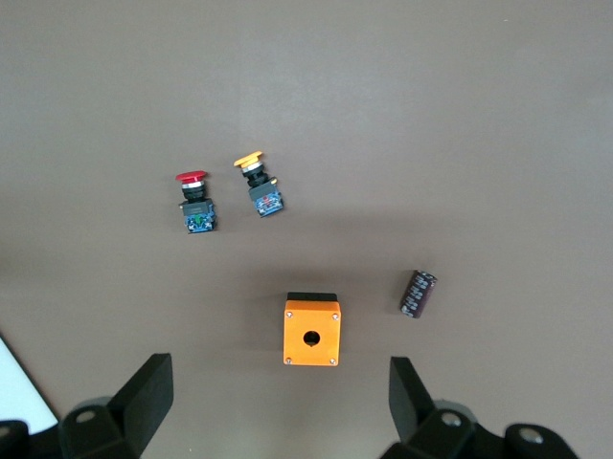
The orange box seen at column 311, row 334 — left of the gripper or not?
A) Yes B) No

B

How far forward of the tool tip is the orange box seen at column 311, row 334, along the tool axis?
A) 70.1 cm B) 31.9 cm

B

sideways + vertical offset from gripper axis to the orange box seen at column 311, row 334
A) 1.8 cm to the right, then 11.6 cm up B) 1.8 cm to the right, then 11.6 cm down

B

